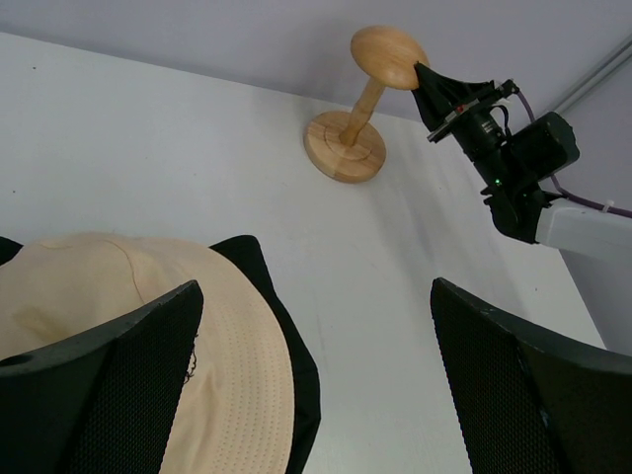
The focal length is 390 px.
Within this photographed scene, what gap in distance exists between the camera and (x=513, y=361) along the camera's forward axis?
0.283 feet

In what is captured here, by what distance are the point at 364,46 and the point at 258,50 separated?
0.228 meters

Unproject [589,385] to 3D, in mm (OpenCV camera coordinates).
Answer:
(44, 24, 62)

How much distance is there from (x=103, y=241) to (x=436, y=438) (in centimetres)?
49.1

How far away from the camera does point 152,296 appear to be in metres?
0.229

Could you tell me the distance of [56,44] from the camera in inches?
23.02

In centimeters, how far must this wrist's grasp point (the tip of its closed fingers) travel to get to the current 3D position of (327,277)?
42.3

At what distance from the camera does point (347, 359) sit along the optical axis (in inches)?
20.55

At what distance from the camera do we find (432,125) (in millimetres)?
540

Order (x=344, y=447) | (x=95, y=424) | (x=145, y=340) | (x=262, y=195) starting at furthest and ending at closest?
(x=262, y=195) > (x=344, y=447) > (x=145, y=340) > (x=95, y=424)

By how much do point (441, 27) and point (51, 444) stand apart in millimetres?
810

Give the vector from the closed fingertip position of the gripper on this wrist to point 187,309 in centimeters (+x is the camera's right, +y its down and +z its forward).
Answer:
(-4.3, 0.6, -1.7)

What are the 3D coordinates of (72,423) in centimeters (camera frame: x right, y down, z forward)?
(-4.6, 3.4, 7.1)

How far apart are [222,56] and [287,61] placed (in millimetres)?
117

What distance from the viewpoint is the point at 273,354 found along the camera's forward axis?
318 mm

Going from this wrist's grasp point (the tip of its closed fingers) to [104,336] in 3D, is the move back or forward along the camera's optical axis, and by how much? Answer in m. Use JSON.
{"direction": "back", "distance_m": 0.058}

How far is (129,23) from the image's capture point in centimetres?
59.3

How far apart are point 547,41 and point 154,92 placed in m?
0.763

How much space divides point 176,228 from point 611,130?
0.943 metres

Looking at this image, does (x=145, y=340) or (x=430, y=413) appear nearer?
(x=145, y=340)

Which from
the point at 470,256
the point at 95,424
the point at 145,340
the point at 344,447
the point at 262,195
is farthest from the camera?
the point at 470,256

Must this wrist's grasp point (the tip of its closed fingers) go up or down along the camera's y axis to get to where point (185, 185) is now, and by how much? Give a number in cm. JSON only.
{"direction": "up", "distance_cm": 9.7}

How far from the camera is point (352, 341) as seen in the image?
0.538m

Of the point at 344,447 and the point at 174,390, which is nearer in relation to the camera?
the point at 174,390

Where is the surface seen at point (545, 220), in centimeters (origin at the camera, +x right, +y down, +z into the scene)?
(28.8, -2.5, 48.3)

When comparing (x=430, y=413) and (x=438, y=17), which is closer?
(x=430, y=413)

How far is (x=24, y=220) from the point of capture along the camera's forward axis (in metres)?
0.449
